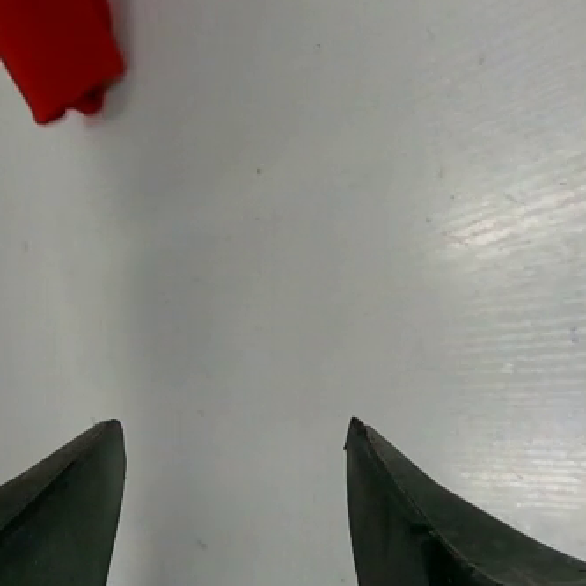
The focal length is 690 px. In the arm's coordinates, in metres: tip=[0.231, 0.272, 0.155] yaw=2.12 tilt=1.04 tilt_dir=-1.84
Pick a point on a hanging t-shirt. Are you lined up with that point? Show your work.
Hanging t-shirt: at (43, 18)
Going straight down, the gripper lands at: (563, 356)
Gap right in the image ≈ -0.282 m
Gap up in the image ≈ 0.160 m
Image right, in the arm's axes = (cos(yaw), sin(yaw)) = (cos(2.12), sin(2.12)) = (-0.522, 0.853)
Image up, in the arm's axes = (-sin(yaw), cos(yaw)) = (-0.853, -0.522)
Move = gap right × image right + gap up × image up = -0.282 × (-0.522, 0.853) + 0.160 × (-0.853, -0.522) = (0.011, -0.324) m
Goal = tip + move = (0.231, 0.272) + (0.011, -0.324) = (0.242, -0.052) m
Length of the move = √(0.011² + (-0.324)²) = 0.324 m
Lined up (within 0.02 m)? 0.324 ≥ 0.02, so no
